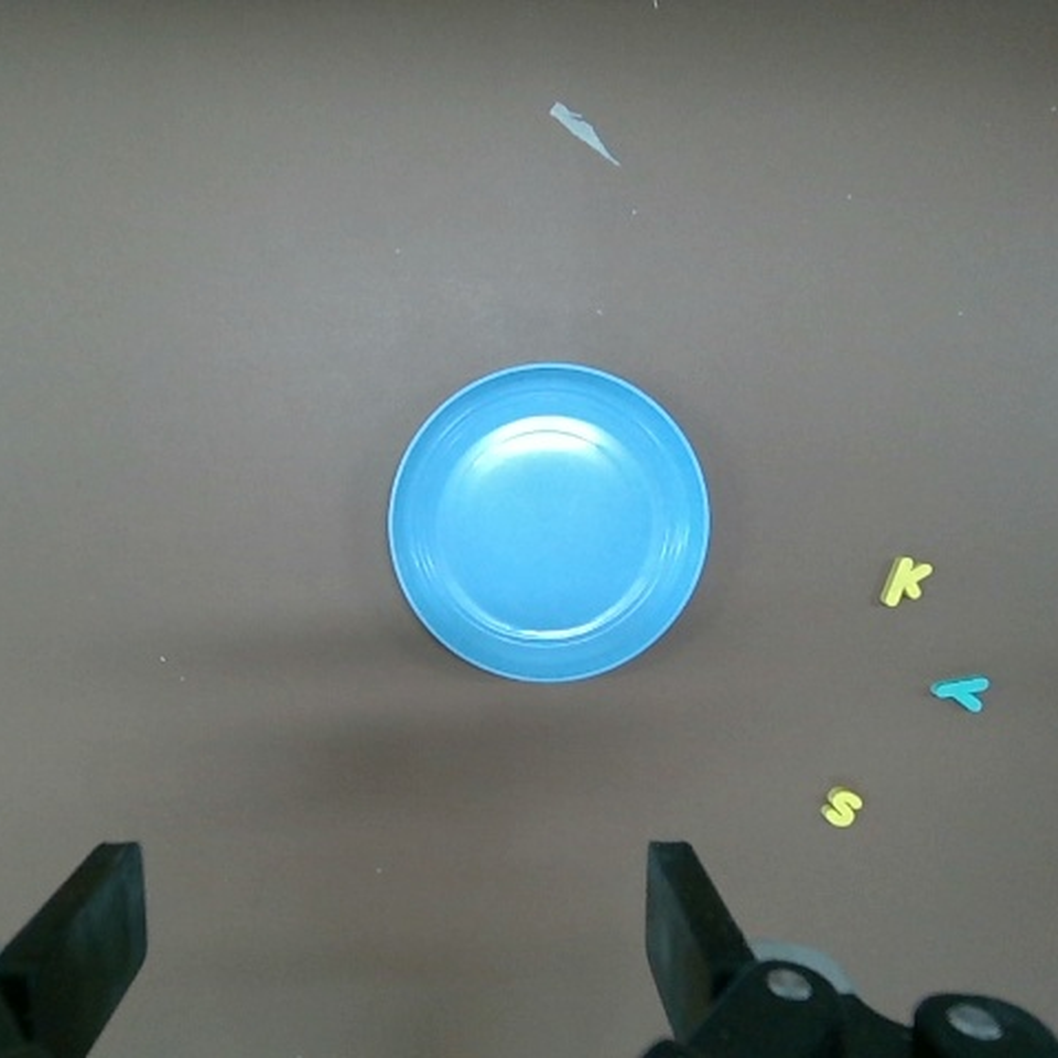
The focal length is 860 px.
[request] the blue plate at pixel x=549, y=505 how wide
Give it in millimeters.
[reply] 198 millimeters
